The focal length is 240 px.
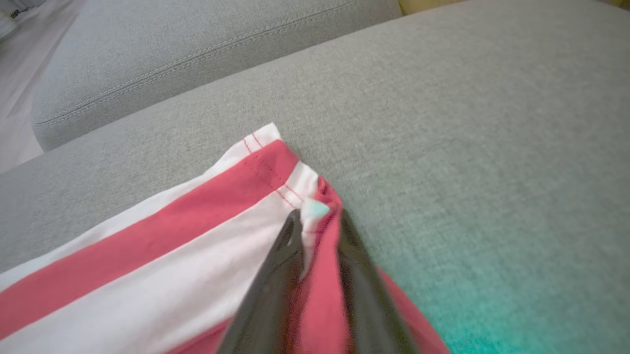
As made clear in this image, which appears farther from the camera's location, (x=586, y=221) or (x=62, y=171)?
(x=62, y=171)

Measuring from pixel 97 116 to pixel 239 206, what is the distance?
0.321m

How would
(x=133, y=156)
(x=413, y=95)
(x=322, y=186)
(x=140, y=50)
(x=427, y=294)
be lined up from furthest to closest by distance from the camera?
(x=140, y=50) > (x=133, y=156) > (x=413, y=95) > (x=322, y=186) > (x=427, y=294)

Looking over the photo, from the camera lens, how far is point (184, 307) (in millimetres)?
88

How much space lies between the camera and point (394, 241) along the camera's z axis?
0.092m

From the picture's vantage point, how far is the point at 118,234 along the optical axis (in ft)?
0.366

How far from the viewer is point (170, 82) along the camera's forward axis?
0.288m

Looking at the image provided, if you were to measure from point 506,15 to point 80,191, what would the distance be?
1.006 feet

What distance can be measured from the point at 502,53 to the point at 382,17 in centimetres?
22.2

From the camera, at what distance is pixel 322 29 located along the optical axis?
0.286 metres

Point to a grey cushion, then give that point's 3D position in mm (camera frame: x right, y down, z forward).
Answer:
(467, 148), at (68, -22, 107)

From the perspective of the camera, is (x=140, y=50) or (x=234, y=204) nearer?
(x=234, y=204)

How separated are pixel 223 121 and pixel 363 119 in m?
0.086

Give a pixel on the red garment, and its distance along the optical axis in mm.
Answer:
(197, 246), 102 mm

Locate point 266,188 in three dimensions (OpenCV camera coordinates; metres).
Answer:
(-0.023, -0.004, 0.111)

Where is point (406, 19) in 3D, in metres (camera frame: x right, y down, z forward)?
(0.070, -0.136, 0.182)

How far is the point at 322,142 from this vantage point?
124 mm

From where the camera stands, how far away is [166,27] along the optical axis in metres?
0.291

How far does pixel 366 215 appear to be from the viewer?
99mm
